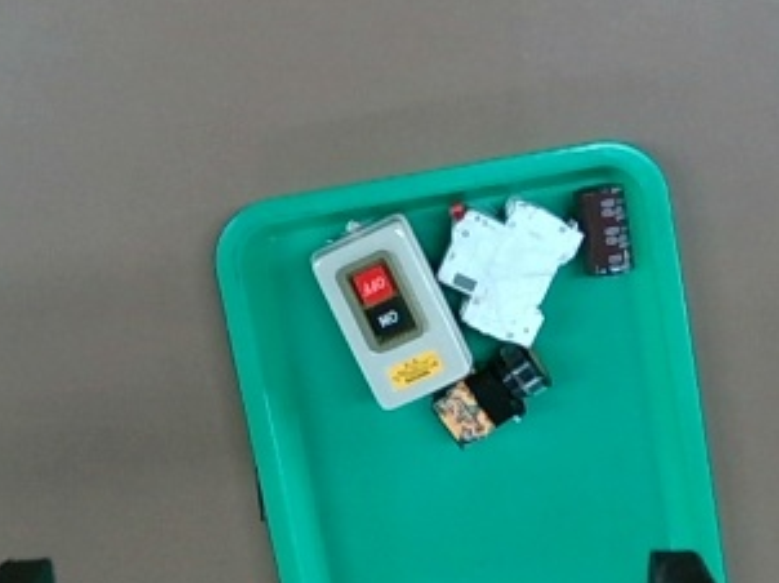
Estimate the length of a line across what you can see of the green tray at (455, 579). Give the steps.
True size ≈ 26.5 cm
Edges: (258, 475), (697, 398)
Size in the image = √((697 - 258)² + (475 - 398)²) = 446 px
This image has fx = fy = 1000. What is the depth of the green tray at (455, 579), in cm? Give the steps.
Distance from the camera = focal length × true size / size in the image = 1000 × 26.5 / 446 = 59.4 cm
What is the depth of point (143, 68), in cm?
59.1
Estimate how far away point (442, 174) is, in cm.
57.9
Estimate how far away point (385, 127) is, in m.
0.596
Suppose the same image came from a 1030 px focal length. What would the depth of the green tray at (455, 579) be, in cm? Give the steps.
Distance from the camera = focal length × true size / size in the image = 1030 × 26.5 / 446 = 61.2 cm
